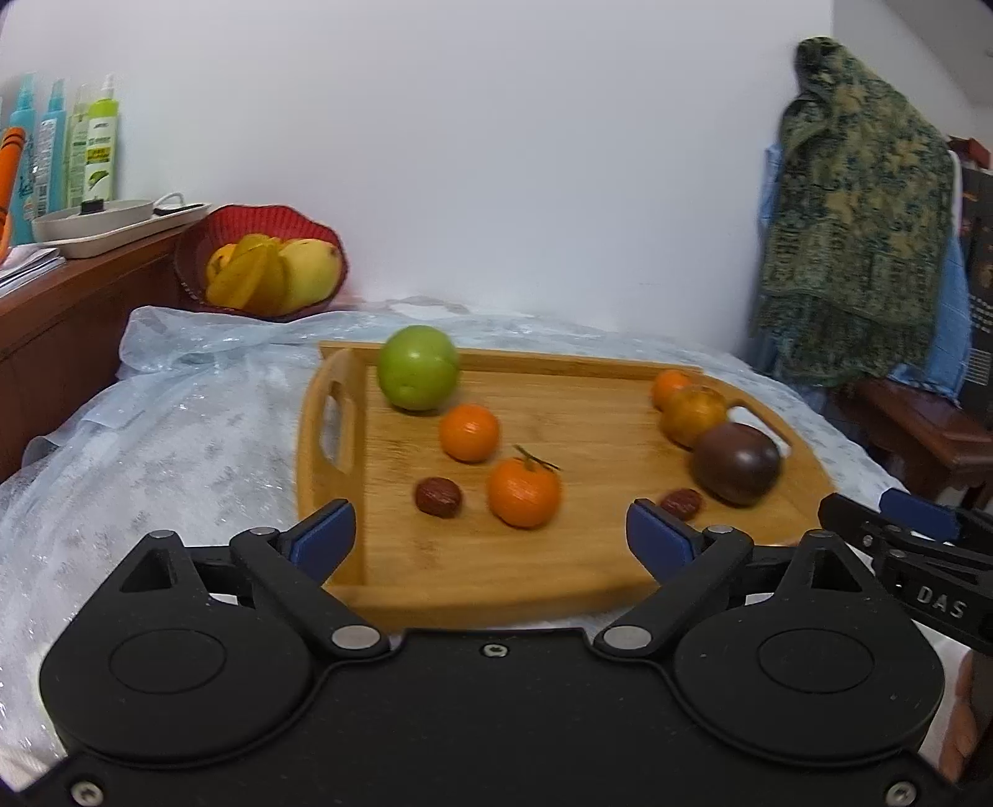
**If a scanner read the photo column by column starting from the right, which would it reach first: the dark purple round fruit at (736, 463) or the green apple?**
the dark purple round fruit

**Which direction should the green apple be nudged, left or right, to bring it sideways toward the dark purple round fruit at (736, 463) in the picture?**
right

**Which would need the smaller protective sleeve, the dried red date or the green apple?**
the dried red date

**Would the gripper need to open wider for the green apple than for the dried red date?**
yes

